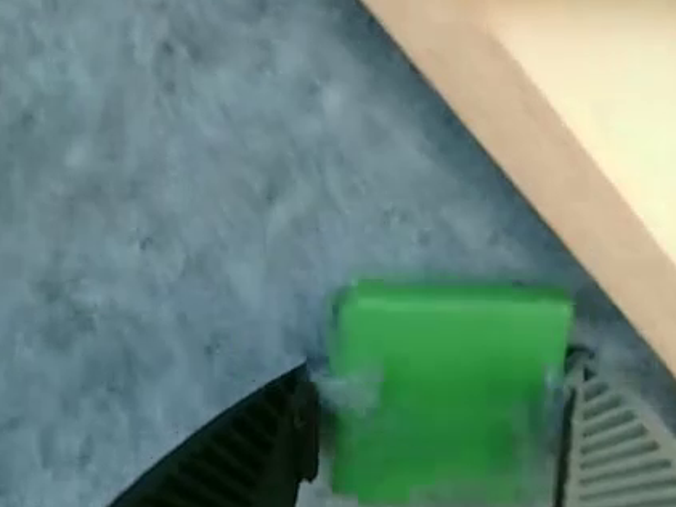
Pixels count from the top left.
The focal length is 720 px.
(1) What's the camera's distance to the green square at pixel (447, 392)? Tell me briefly.
Solution: About 110 mm from the camera.
(2) distance from the spot at (631, 220) to the green square at pixel (447, 392)? Tell me briefly.
Solution: Around 37 mm, point to point.
(3) Checking: how far is the tray at pixel (567, 199) from my camera right now? Answer in a sentence.
Solution: I'd estimate 98 mm.
(4) Distance of the spot at (628, 183) from the lens? Tell me briefly.
Solution: 102 mm from the camera.
(5) I need the actual distance from the spot at (628, 183) to the tray at pixel (567, 199), not the on-screen one. Answer in a sentence.
Solution: I'd say 11 mm.
(6) From the camera, how far is the spot at (182, 48)? Answer in a sentence.
Solution: The camera is 100 mm from the spot at (182, 48).
